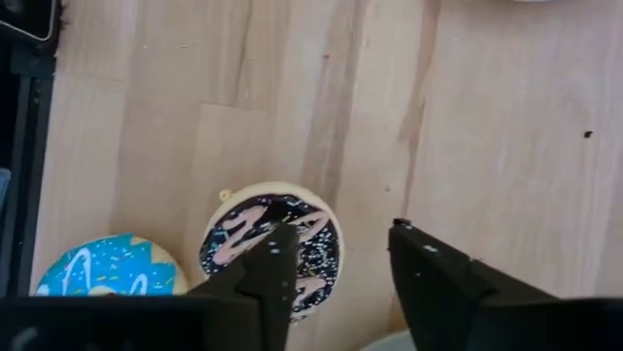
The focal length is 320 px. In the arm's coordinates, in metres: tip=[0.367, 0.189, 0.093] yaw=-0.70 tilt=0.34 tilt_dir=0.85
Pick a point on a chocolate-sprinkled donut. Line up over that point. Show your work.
Chocolate-sprinkled donut: pixel (318, 255)
Spot straight below the gripper: (331, 207)
Gap right in the picture ≈ -0.007 m
Gap up in the picture ≈ -0.026 m
Picture right, in the arm's axes = (cos(yaw), sin(yaw)) = (cos(-0.70), sin(-0.70)) = (0.765, -0.644)
Picture up, in the arm's axes = (-sin(yaw), cos(yaw)) = (0.644, 0.765)
Move = gap right × picture right + gap up × picture up = -0.007 × (0.765, -0.644) + (-0.026) × (0.644, 0.765) = (-0.022, -0.015) m
Target = tip + move = (0.367, 0.189) + (-0.022, -0.015) = (0.345, 0.174) m
Distance to move = √((-0.022)² + (-0.015)²) = 0.027 m
Lined up before moving (within 0.02 m)? 0.027 ≥ 0.02, so no
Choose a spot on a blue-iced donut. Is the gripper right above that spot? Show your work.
Blue-iced donut: pixel (112, 268)
Spot straight below the gripper: (331, 207)
Gap right in the picture ≈ -0.119 m
Gap up in the picture ≈ -0.032 m
Picture right, in the arm's axes = (cos(yaw), sin(yaw)) = (cos(-0.70), sin(-0.70)) = (0.765, -0.644)
Picture up, in the arm's axes = (-sin(yaw), cos(yaw)) = (0.644, 0.765)
Move = gap right × picture right + gap up × picture up = -0.119 × (0.765, -0.644) + (-0.032) × (0.644, 0.765) = (-0.112, 0.052) m
Target = tip + move = (0.367, 0.189) + (-0.112, 0.052) = (0.255, 0.241) m
Distance to move = √((-0.112)² + 0.052²) = 0.123 m
Lined up (within 0.02 m)? 0.123 ≥ 0.02, so no
